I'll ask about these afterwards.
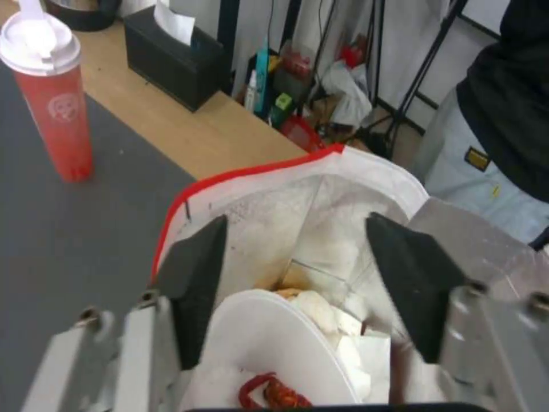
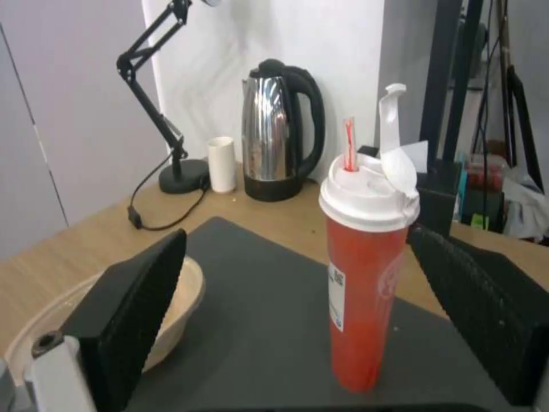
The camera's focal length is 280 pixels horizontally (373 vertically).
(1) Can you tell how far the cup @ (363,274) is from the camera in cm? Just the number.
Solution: 25.0
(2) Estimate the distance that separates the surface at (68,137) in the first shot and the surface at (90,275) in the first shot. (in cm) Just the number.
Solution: 17.0
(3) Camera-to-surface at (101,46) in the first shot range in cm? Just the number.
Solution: 71.2
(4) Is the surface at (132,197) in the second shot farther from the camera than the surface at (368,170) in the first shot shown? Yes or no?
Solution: Yes.
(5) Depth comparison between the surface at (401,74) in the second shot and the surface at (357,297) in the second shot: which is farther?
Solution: surface at (401,74) in the second shot
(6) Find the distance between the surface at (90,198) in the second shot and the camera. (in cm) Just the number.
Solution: 103.7
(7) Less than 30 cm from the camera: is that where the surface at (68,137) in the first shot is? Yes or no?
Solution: No.
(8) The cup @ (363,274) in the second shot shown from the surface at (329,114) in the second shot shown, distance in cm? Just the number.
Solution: 48.1
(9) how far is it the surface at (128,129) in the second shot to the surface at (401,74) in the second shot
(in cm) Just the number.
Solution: 95.3
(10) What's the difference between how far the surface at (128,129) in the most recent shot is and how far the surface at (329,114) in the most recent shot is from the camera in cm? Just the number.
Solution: 38.4
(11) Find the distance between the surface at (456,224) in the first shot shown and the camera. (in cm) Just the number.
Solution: 29.3
